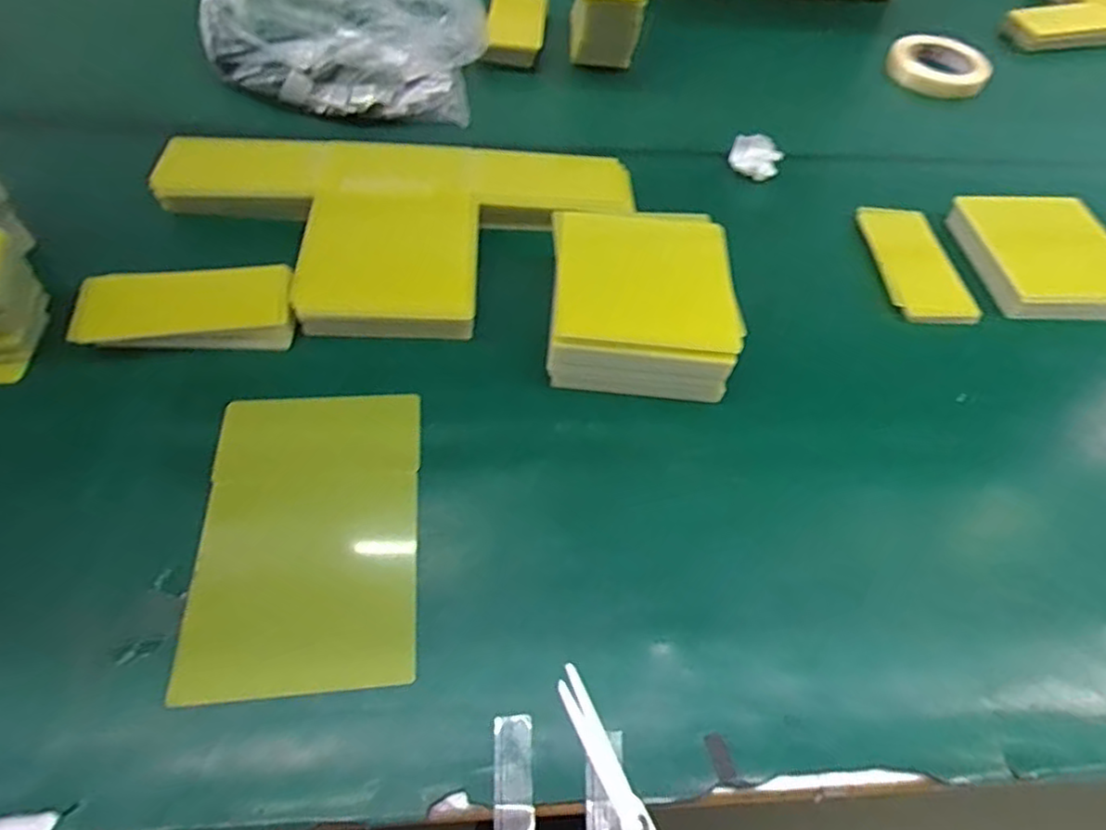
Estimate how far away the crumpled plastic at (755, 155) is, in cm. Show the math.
Opposite edges: (727, 157), (784, 157)
True span ≈ 6.2 cm
Span in the image = 784 - 727 = 57 px
Focal length ≈ 650 px
Depth = focal length × true span / span in the image = 650 × 6.2 / 57 = 70.7 cm
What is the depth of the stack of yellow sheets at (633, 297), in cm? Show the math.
Opposite edges: (549, 323), (744, 323)
True span ≈ 16.2 cm
Span in the image = 744 - 549 = 195 px
Depth = focal length × true span / span in the image = 650 × 16.2 / 195 = 54.0 cm
